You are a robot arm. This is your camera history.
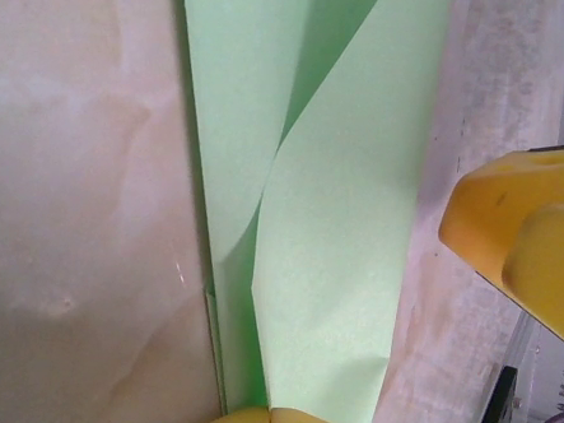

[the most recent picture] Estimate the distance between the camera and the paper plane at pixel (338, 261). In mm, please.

115 millimetres

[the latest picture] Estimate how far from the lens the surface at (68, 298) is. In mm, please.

60 millimetres

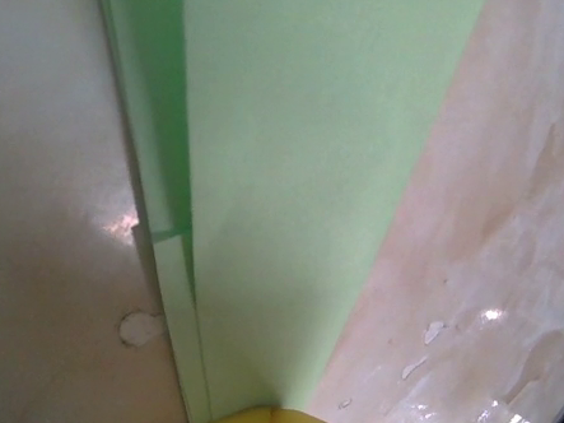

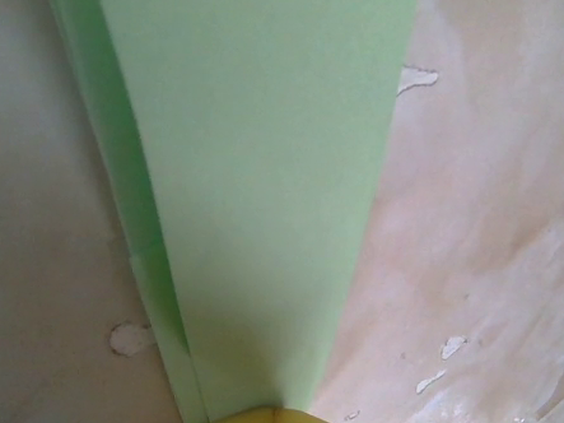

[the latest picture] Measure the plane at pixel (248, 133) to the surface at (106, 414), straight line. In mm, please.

45 millimetres

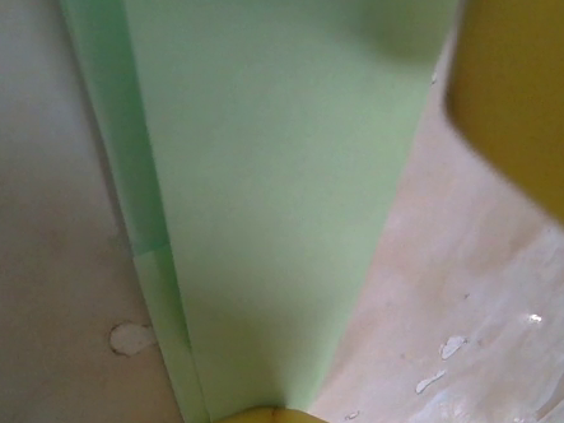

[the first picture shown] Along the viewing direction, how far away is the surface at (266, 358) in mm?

95 millimetres

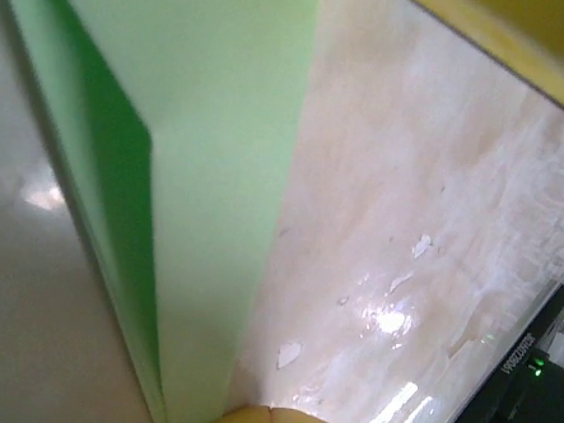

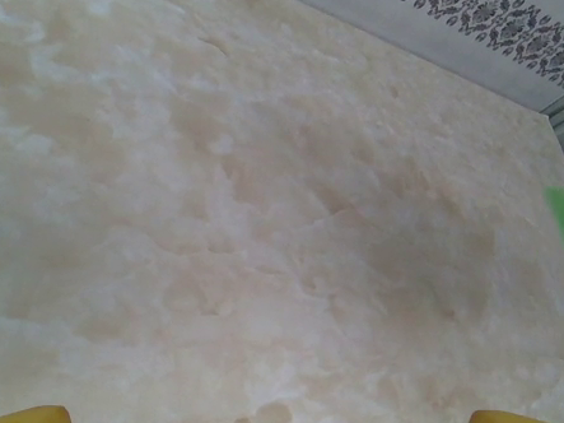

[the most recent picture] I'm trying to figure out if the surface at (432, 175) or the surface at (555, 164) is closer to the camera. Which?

the surface at (432, 175)

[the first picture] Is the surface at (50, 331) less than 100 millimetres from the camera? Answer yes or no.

yes

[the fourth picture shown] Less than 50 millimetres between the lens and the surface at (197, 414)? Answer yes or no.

no

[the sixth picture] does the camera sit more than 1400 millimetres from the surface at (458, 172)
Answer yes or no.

no

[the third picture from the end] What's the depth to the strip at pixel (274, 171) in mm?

66 millimetres

